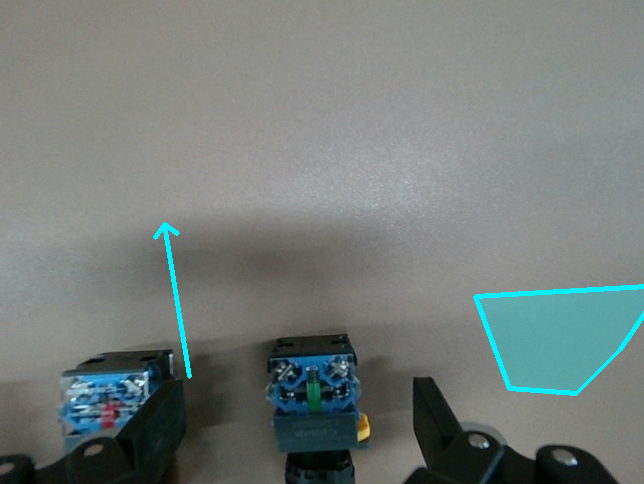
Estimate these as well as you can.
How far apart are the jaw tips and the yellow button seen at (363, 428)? 0.032 meters.
